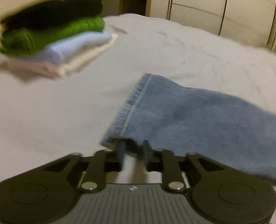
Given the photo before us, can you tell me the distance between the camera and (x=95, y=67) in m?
0.346

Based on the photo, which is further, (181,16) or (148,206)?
(181,16)

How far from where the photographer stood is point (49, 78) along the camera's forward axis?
29.0cm

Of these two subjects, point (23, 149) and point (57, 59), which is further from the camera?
point (57, 59)

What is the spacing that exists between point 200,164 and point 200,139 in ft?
0.436

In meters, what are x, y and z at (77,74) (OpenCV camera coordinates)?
(-0.140, -0.088, 0.315)

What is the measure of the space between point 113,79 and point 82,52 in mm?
137

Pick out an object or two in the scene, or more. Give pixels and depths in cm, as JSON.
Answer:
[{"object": "white bedspread", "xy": [46, 110], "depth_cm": 22.3}, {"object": "jeans", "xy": [206, 124], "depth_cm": 22.2}]

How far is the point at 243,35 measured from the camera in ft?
6.231

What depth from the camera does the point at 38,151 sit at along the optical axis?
166mm

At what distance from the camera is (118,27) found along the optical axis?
660 mm

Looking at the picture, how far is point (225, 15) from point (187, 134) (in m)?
2.731

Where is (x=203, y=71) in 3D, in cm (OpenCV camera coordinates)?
(20.1, -12.4, 41.1)

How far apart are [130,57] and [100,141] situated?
11.56 inches

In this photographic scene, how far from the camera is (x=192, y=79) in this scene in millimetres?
359

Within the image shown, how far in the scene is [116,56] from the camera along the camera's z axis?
40.6 cm

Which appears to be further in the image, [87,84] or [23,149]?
[87,84]

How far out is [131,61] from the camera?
388 mm
